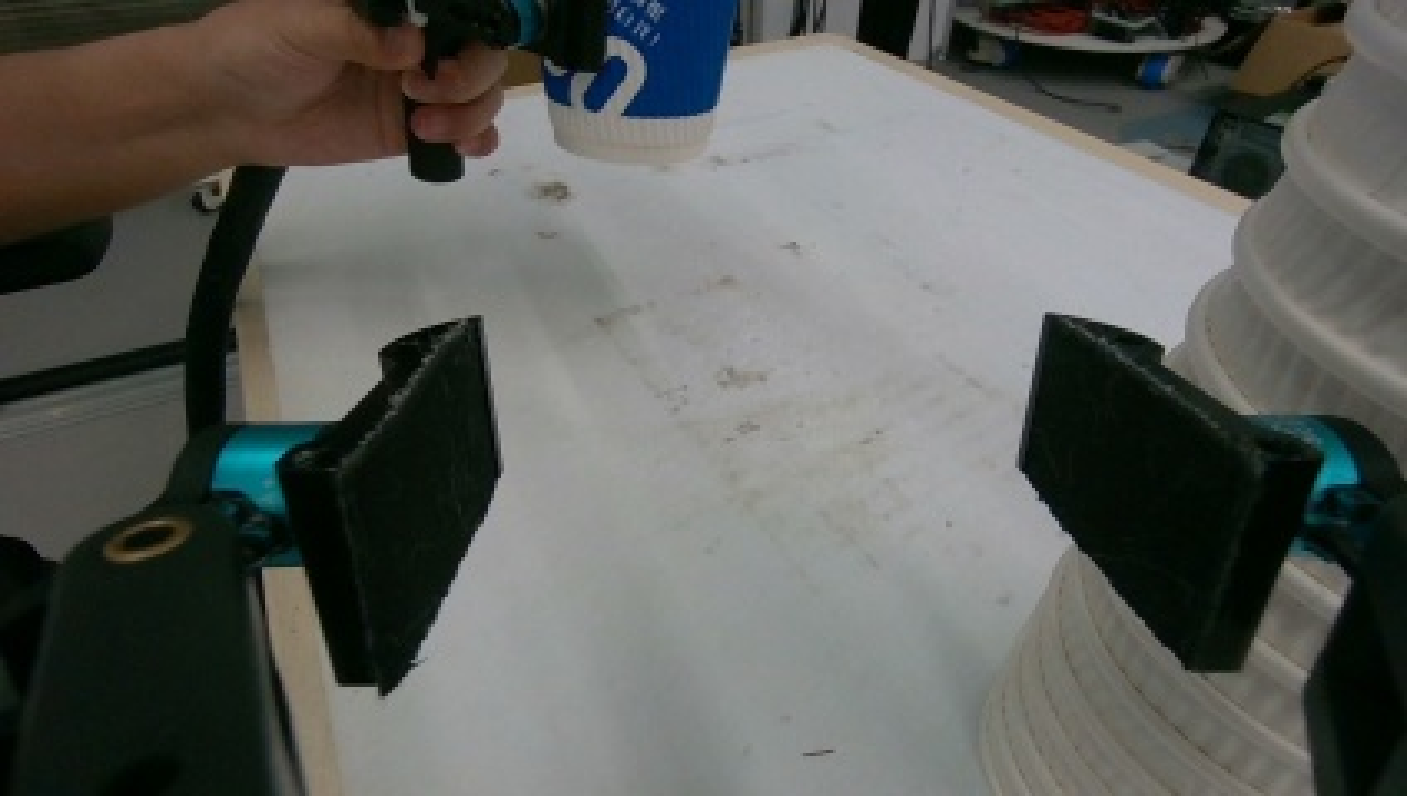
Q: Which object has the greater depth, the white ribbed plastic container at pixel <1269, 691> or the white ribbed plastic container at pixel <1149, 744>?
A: The white ribbed plastic container at pixel <1149, 744>.
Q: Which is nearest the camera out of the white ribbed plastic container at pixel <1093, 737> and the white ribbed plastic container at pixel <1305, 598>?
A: The white ribbed plastic container at pixel <1305, 598>.
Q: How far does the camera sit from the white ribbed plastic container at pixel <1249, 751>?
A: About 115 millimeters.
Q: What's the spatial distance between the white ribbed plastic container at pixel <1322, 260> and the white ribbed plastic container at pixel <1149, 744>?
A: About 90 millimeters.
